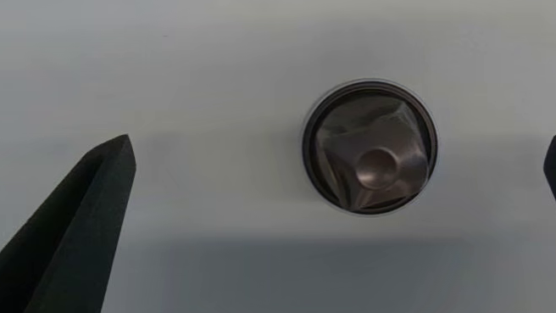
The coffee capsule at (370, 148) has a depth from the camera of 11.6 centimetres.
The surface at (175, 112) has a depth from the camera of 14.7 centimetres.
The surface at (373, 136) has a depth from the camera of 11.7 centimetres.
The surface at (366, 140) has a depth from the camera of 11.7 centimetres.
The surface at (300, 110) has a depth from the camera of 14.4 centimetres.
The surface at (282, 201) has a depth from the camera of 14.8 centimetres.
